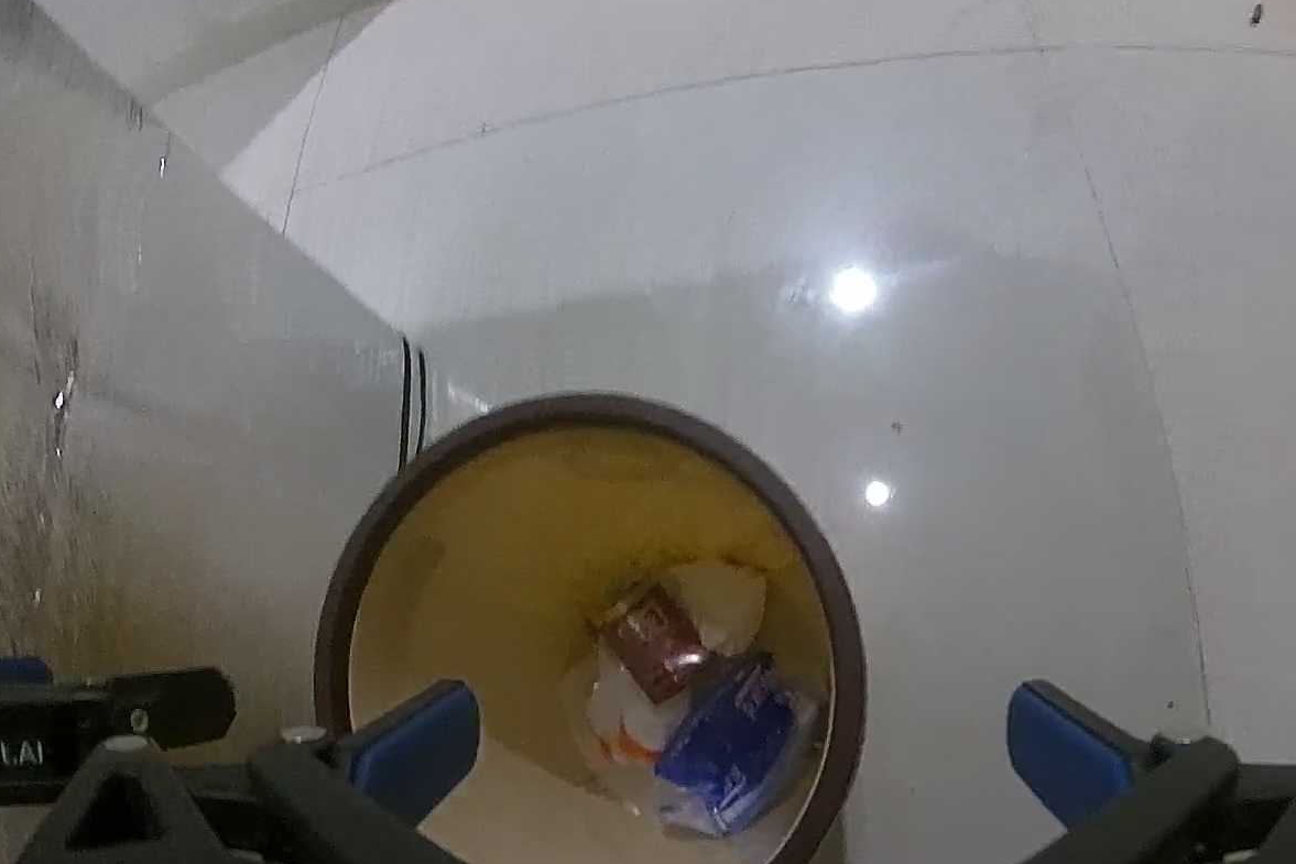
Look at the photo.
Q1. Which direction, right or left, would a robot push the round brown bin at (485, 565) to get it to the blue plastic wrapper?
A1. right

Q2. Is the width of the blue plastic wrapper larger than 6.2 cm?
A2. yes

Q3. Assuming the round brown bin at (485, 565) stays put, should the blue plastic wrapper be carried down or up in the picture to reach it?
A3. up

